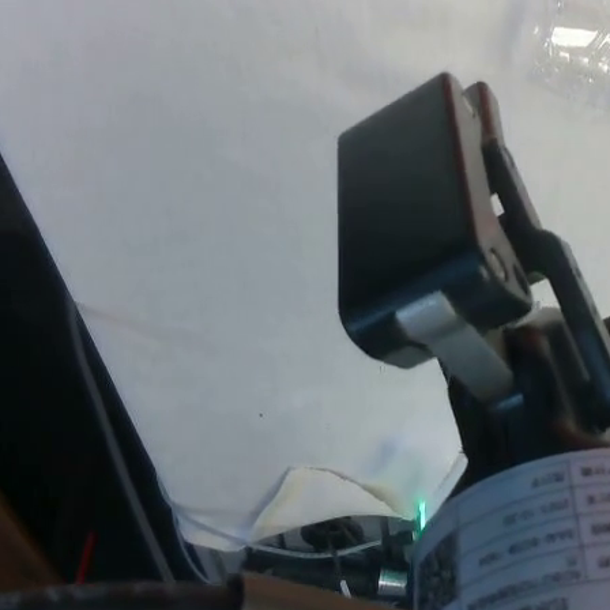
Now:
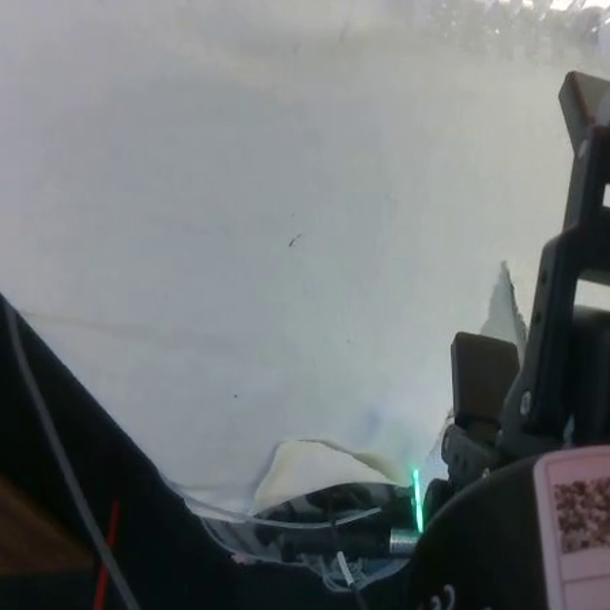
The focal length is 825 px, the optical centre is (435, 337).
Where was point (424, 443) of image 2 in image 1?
[433, 475]
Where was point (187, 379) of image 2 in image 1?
[218, 392]
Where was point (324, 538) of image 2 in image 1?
[319, 572]
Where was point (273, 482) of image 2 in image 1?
[276, 509]
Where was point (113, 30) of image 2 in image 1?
[244, 51]
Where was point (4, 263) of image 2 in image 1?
[79, 258]
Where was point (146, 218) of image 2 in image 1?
[225, 227]
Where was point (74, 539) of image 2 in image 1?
[49, 566]
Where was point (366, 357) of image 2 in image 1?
[393, 385]
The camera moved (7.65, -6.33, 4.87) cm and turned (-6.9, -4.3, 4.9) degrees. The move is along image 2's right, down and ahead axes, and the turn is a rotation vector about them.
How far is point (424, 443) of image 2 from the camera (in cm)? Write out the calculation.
Match in image 1: (433, 475)
Lens distortion: small
With the camera's turn undone = (433, 475) rotated by (6.9, 4.3, -4.9) degrees = (502, 372)
Disparity in x = 502 − 424 = 78 px
Pixels from centre = 502 − 435 = 67 px
Depth = (focal length × move right − pixels from centre × move ahead) / disparity = (825 × 7.65 − 67 × 4.87) / 78 = (6311.25 − 326.29) / 78 = 5984.96 / 78 = 76.7 cm
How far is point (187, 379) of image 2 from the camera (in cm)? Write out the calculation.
Match in image 1: (218, 392)
Lens distortion: small
With the camera's turn undone = (218, 392) rotated by (6.9, 4.3, -4.9) degrees = (285, 308)
Disparity in x = 285 − 187 = 98 px
Pixels from centre = 285 − 435 = -150 px
Depth = (focal length × move right − pixels from centre × move ahead) / disparity = (825 × 7.65 − (-150) × 4.87) / 98 = (6311.25 − (-730.5)) / 98 = 7041.75 / 98 = 71.9 cm
